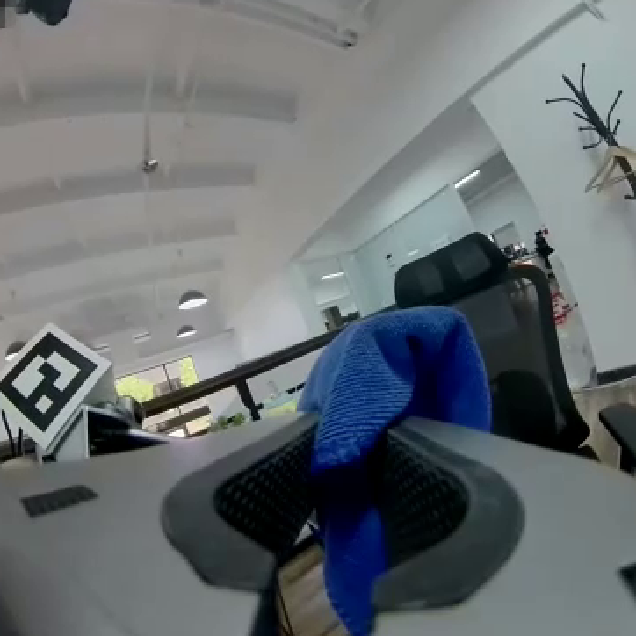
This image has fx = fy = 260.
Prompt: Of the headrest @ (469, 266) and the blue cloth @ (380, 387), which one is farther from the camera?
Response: The headrest

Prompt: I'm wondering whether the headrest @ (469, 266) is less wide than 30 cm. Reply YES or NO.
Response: YES

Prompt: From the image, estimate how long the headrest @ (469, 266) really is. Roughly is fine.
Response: 35 cm

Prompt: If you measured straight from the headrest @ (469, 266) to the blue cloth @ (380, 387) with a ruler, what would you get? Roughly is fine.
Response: 78 cm

